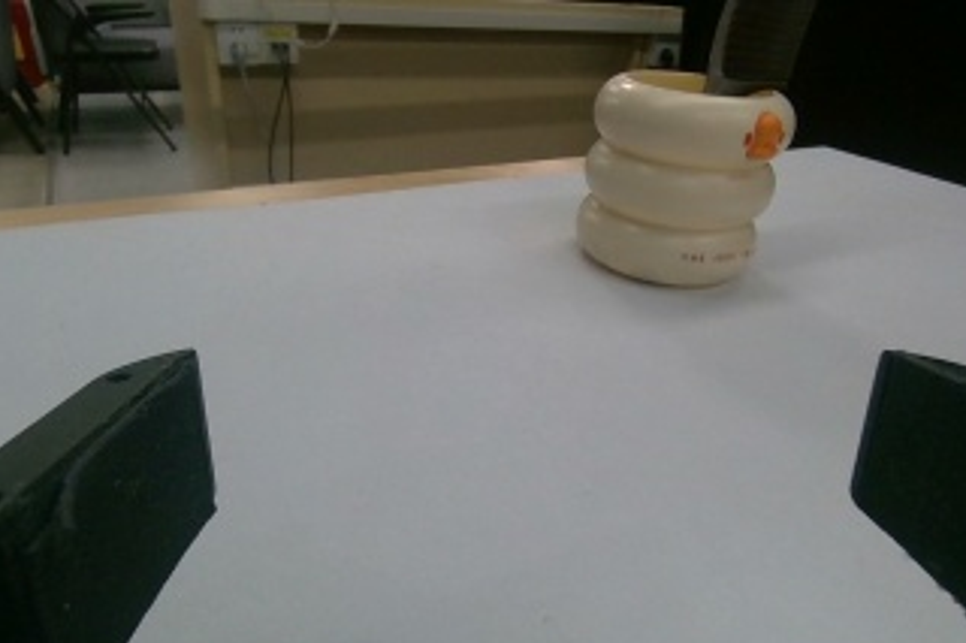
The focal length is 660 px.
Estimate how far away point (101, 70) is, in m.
2.924
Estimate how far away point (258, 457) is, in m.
0.222
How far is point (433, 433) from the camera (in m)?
0.239
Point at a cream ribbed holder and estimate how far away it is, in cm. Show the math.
Pixel: (680, 182)
Opposite edges: (586, 157), (768, 199)
Apparent size = sqrt((768 - 586)^2 + (199 - 157)^2) = 187 px
True size ≈ 9.7 cm
Distance from the camera = focal length * true size / apparent size = 660 * 9.7 / 187 = 34.2 cm
